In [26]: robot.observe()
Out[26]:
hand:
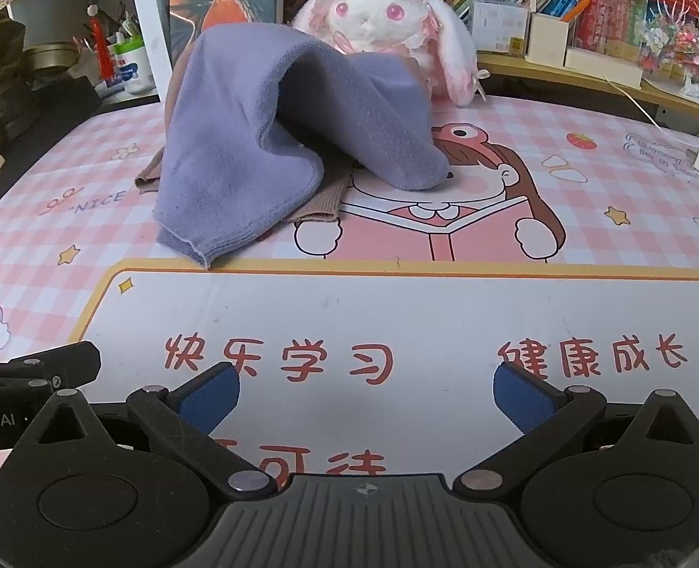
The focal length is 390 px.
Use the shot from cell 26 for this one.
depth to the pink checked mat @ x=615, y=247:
25.5 cm
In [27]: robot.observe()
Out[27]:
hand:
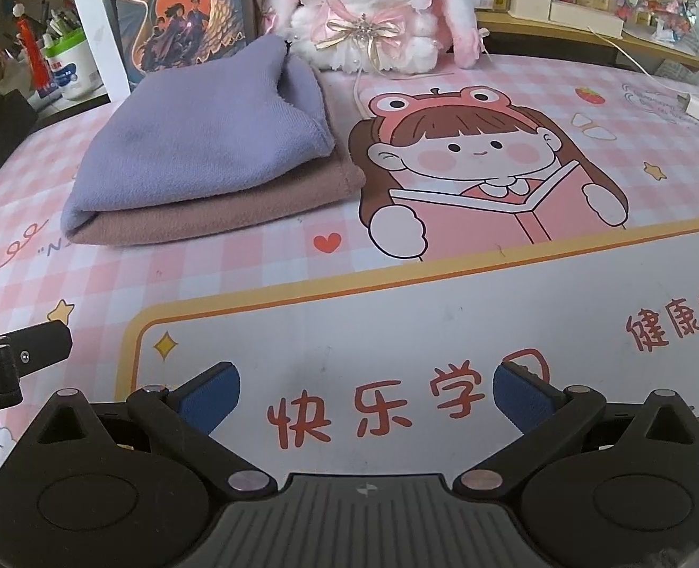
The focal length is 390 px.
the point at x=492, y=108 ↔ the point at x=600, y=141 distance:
10.8 cm
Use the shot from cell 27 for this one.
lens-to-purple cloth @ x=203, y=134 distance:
22.5 cm
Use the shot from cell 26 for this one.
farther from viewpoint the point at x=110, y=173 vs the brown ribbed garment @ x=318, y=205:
the point at x=110, y=173
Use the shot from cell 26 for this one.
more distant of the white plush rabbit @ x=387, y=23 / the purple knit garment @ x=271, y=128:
the white plush rabbit
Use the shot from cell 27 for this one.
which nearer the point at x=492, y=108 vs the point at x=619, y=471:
the point at x=619, y=471
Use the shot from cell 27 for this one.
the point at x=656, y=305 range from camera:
18.9 cm
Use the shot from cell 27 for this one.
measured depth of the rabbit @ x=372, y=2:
31.0 cm
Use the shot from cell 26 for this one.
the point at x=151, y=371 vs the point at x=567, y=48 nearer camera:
the point at x=151, y=371
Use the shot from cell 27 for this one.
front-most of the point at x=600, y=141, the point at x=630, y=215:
the point at x=630, y=215
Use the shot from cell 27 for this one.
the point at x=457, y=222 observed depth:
23.8 cm
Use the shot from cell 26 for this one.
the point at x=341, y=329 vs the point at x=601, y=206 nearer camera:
the point at x=341, y=329
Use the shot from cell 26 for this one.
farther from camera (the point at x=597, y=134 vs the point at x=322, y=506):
the point at x=597, y=134
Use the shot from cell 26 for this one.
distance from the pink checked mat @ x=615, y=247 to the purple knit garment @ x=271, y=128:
26.5 cm
